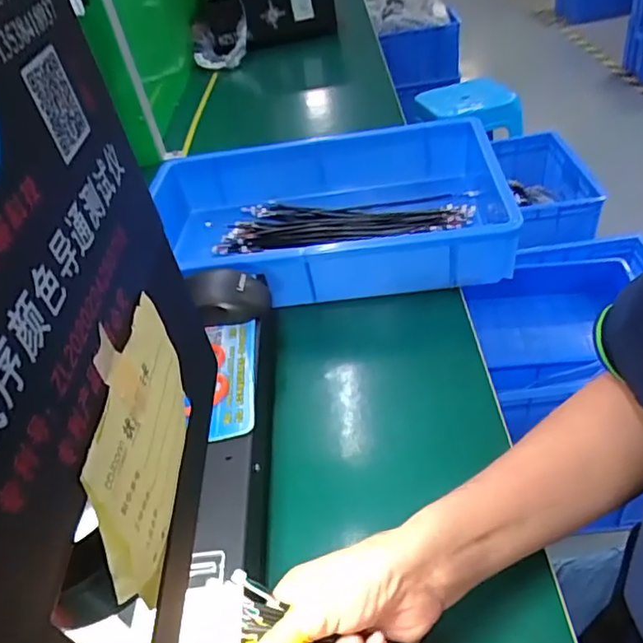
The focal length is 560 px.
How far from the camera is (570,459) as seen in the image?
34.1 cm

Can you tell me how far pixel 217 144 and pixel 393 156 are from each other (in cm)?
82.4

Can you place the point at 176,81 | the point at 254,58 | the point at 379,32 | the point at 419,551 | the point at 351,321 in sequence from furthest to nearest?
1. the point at 379,32
2. the point at 254,58
3. the point at 176,81
4. the point at 351,321
5. the point at 419,551

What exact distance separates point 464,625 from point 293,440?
12.83 inches

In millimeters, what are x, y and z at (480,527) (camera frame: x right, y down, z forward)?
(93, 120, 312)

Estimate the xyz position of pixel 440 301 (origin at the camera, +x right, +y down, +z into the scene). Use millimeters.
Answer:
(128, -20, 595)

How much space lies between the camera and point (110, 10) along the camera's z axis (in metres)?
1.280

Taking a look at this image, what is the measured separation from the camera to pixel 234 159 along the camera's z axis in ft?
2.549

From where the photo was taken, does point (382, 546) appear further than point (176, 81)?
No

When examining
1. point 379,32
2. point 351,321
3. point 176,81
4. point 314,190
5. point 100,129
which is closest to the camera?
point 100,129

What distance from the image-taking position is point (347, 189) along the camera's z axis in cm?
79.1

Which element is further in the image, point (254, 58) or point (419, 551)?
point (254, 58)

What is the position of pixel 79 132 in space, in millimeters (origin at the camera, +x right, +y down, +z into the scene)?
(-60, -46, 147)

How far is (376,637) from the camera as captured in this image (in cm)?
28.2

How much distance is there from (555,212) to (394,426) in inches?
32.54

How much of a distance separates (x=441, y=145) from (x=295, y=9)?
0.860 m

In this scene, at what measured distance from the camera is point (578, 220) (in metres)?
1.250

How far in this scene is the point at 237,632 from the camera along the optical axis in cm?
29.3

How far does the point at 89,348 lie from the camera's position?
0.446 ft

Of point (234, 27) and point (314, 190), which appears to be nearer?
point (314, 190)

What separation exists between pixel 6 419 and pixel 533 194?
1625mm

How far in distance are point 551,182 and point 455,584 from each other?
1469mm

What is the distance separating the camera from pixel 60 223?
5.23 inches
